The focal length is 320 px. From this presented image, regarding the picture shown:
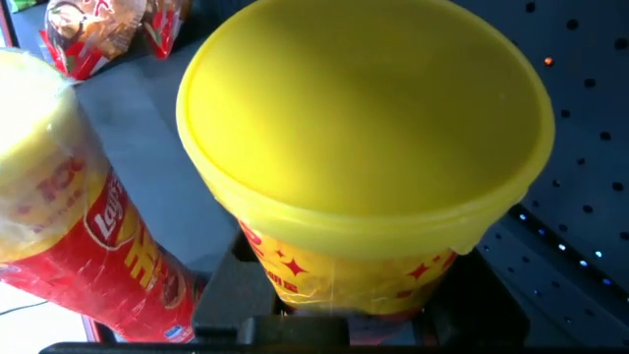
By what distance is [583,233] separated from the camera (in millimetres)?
231

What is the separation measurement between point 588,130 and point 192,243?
317 mm

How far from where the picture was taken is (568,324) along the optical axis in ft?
0.823

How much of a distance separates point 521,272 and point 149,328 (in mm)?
282

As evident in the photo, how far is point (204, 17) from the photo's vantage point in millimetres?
550

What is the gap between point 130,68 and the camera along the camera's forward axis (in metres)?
0.468

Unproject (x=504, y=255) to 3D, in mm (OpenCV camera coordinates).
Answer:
(165, 68, 275)

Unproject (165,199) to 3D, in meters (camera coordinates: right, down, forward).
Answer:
(-0.152, 0.024, 0.331)

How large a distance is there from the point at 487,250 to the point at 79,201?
30.2 centimetres

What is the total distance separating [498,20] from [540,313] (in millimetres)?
233

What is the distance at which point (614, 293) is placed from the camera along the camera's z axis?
0.744 feet

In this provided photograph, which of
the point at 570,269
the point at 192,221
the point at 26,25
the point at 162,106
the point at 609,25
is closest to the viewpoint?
the point at 609,25

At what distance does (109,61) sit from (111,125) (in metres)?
0.137

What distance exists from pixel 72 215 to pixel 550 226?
304mm

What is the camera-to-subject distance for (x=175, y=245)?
30.0 centimetres

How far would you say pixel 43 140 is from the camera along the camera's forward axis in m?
0.100

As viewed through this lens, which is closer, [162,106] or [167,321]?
[167,321]

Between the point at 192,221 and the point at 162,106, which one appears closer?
the point at 192,221

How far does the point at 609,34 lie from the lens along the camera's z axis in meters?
0.171

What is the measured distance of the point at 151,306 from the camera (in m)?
0.178

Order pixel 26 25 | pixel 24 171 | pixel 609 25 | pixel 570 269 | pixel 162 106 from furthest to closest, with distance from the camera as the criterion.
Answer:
pixel 26 25, pixel 162 106, pixel 570 269, pixel 609 25, pixel 24 171

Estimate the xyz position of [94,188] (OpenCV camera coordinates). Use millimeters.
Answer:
(-85, 5, 125)

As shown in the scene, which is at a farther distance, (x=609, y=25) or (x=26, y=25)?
(x=26, y=25)
